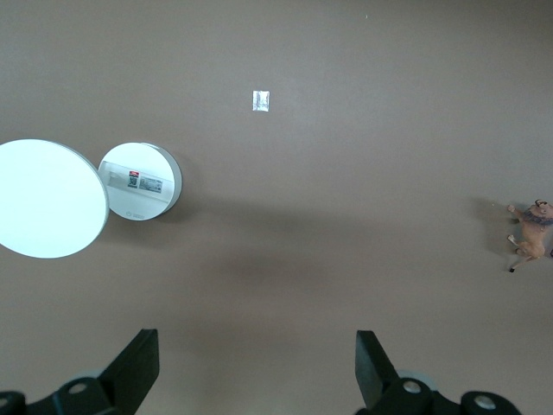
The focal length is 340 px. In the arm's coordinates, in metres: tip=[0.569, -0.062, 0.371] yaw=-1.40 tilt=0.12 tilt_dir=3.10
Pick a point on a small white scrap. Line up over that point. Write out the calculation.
Small white scrap: at (260, 95)
Spot straight below the gripper: (278, 201)
Gap right in the picture ≈ -0.025 m
Gap up in the picture ≈ 0.163 m
Picture right, in the arm's axes = (cos(yaw), sin(yaw)) = (cos(-1.40), sin(-1.40)) = (0.170, -0.985)
Picture up, in the arm's axes = (-sin(yaw), cos(yaw)) = (0.985, 0.170)
Move = gap right · picture right + gap up · picture up = -0.025 · (0.170, -0.985) + 0.163 · (0.985, 0.170) = (0.156, 0.052) m
Target = tip + move = (0.569, -0.062) + (0.156, 0.052) = (0.725, -0.010) m
Length of the move = √(0.156² + 0.052²) = 0.164 m
Lined up before the move (within 0.02 m)? 0.164 ≥ 0.02, so no
